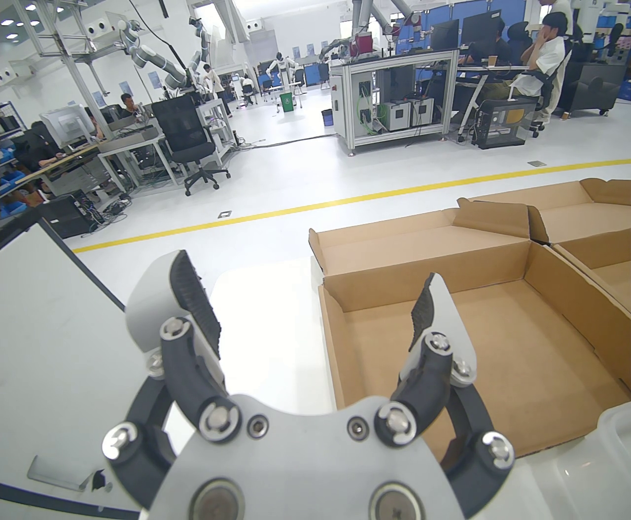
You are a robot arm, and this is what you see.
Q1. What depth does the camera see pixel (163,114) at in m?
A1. 2.62 metres

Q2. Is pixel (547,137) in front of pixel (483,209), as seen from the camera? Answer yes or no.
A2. No

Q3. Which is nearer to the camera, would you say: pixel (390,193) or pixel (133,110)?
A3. Pixel (390,193)

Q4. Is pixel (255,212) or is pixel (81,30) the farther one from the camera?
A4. Pixel (81,30)

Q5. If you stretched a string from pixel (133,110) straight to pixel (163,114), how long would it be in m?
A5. 1.50 metres

